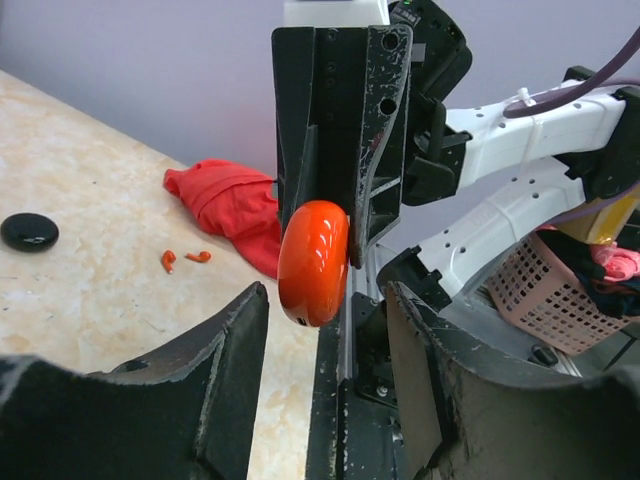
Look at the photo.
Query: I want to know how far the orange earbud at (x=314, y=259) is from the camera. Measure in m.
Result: ~0.13 m
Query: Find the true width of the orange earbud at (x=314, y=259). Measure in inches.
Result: ~1 in
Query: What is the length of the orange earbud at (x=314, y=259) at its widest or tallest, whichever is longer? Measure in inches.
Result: ~2 in
